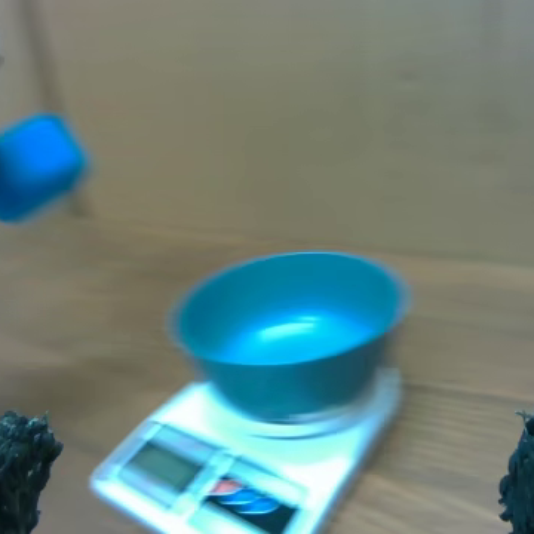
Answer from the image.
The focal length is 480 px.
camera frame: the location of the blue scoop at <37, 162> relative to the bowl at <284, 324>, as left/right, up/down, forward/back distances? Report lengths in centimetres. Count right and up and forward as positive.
-16.8, +12.3, -9.9
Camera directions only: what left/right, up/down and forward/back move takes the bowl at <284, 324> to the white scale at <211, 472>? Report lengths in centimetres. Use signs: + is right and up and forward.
-4.8, -8.5, -10.9
